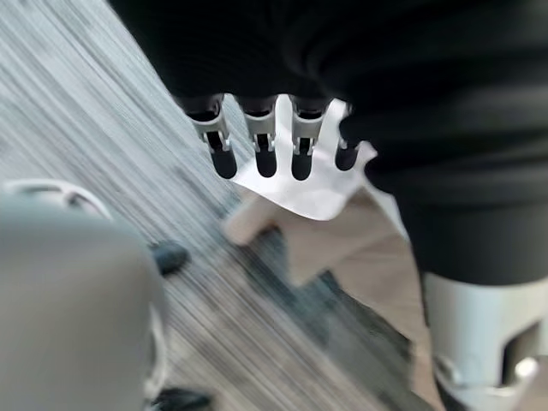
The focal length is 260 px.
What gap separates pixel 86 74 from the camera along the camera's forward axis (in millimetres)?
546

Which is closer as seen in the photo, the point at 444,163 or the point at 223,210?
the point at 444,163

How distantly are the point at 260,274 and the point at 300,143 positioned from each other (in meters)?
0.480

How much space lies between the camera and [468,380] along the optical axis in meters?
0.069

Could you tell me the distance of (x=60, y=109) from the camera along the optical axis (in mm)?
528

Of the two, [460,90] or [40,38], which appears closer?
[460,90]

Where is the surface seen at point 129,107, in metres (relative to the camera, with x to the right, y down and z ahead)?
(-0.325, -0.228, 0.559)

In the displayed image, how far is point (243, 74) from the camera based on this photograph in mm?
77

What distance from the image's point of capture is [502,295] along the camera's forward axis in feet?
0.195

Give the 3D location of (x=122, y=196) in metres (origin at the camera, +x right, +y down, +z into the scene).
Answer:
(-0.327, -0.035, 0.535)

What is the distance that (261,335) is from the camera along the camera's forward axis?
593 millimetres

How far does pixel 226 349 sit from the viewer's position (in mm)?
567

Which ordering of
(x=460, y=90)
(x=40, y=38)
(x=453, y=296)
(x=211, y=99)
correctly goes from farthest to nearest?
(x=40, y=38) → (x=211, y=99) → (x=453, y=296) → (x=460, y=90)

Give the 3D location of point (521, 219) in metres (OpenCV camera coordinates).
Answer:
(0.050, 0.001, 0.053)

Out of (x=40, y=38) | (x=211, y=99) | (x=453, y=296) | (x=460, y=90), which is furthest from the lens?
(x=40, y=38)

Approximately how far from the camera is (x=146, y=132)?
56.1 centimetres

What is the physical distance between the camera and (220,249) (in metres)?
0.580

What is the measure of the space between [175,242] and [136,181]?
0.150 meters

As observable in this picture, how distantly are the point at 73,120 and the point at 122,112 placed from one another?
0.095 m

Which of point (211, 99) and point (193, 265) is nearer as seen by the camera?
point (211, 99)

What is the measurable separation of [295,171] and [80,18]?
68.9cm

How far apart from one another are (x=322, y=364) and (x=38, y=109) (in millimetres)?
822

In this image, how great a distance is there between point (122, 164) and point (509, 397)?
24.86 inches
